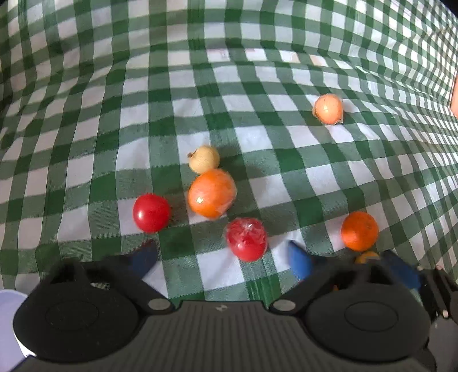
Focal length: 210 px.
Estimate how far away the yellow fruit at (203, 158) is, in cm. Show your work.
Actual size ≈ 2.6 cm
Endpoints: (189, 164), (218, 153)
Size in the image = √((218 − 189)² + (164 − 153)²) = 31 px
Distance = focal length × actual size ÷ size in the image = 210 × 2.6 ÷ 31 = 17.6 cm
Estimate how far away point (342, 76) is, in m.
0.286
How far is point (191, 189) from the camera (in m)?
0.158
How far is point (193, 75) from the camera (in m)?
0.244
